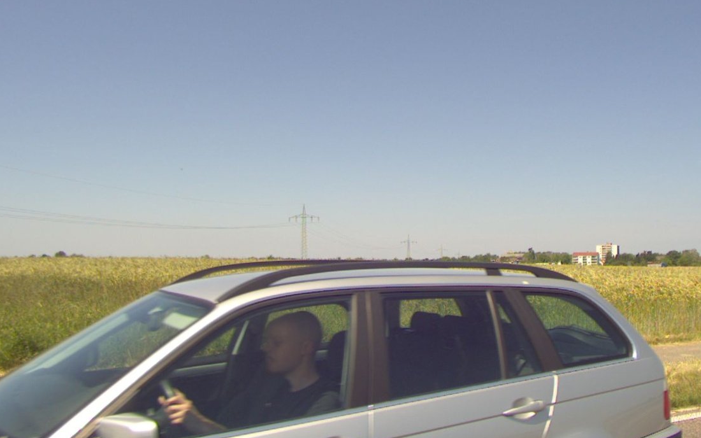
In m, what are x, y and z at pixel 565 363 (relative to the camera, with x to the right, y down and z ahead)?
(1.12, 0.71, 3.08)

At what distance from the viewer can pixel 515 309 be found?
9.81 ft

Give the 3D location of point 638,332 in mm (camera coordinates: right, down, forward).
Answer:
(1469, 546, 3017)

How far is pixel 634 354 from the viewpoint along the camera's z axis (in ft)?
9.39

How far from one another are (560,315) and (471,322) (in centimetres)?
105

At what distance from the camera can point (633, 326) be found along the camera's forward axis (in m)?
3.03

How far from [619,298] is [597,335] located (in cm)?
25

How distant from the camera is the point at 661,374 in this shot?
117 inches

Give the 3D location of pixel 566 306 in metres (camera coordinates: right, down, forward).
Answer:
(1.21, 0.45, 3.30)

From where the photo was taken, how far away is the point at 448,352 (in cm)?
419

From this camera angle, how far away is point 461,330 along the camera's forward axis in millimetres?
4252

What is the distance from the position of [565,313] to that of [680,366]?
612 millimetres

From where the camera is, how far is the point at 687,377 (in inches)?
120

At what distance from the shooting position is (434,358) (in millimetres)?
4176

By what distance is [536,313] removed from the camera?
2815 mm
